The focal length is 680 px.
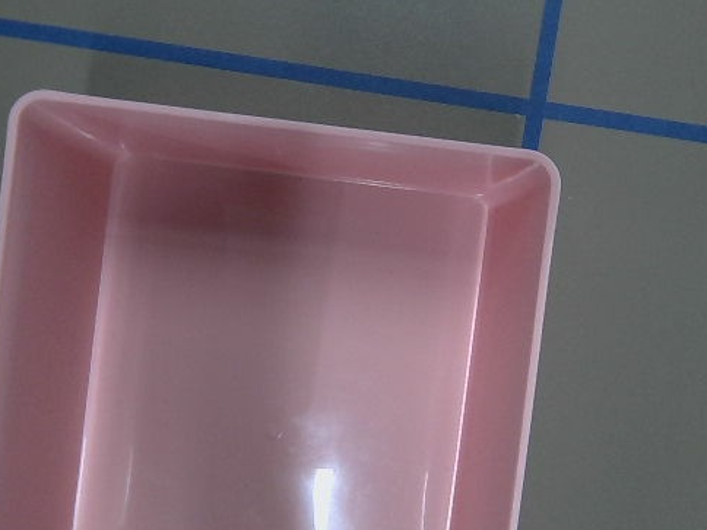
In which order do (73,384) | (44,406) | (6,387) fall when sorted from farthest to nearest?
(73,384) > (44,406) > (6,387)

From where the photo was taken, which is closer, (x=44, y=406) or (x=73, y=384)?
(x=44, y=406)

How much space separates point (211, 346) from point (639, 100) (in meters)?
0.296

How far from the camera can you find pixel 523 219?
0.341 metres

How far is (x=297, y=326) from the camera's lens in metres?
0.403

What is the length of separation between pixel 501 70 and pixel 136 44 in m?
0.218

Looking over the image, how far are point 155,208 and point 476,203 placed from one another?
0.191 m

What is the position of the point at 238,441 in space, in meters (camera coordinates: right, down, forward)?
(-0.069, 0.106, 0.403)

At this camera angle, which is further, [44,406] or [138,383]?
[138,383]

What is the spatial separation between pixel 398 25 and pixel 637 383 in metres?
0.259

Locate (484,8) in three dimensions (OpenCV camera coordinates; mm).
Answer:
(78, -153, 405)

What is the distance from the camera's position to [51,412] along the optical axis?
0.364 meters

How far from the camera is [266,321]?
403mm

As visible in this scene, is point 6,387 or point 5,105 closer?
point 6,387

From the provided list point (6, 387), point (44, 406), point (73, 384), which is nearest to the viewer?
point (6, 387)

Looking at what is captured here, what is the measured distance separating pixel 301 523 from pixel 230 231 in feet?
0.592

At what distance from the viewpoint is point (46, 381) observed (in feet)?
1.166

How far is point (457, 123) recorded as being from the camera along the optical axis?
0.405 metres

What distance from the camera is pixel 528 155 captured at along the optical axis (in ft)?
1.003

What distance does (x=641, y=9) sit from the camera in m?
0.405

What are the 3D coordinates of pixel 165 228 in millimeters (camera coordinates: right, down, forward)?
(-112, -22, 403)

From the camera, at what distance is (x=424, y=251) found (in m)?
0.404

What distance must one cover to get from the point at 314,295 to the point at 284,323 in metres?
0.025
